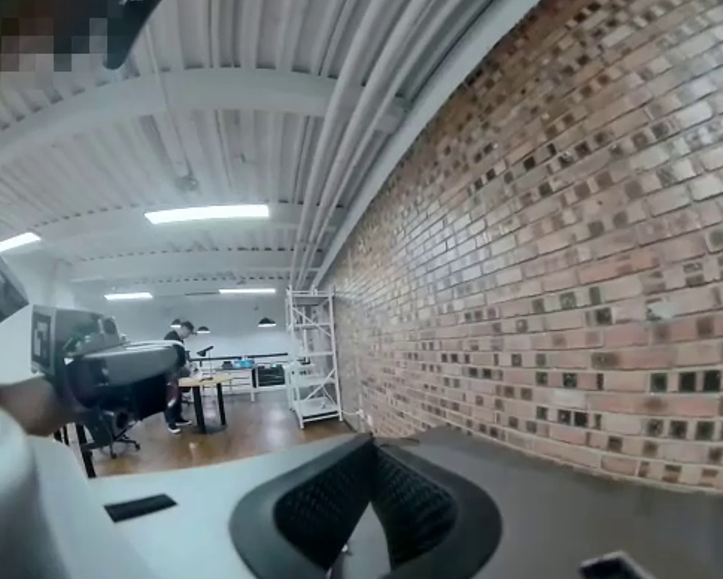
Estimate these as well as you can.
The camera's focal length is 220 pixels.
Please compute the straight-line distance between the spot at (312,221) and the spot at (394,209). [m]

1.586 m

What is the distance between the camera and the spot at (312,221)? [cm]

287.6 cm

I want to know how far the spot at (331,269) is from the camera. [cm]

349.9 cm

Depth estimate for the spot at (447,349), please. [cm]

103.5 cm

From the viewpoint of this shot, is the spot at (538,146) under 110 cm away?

yes

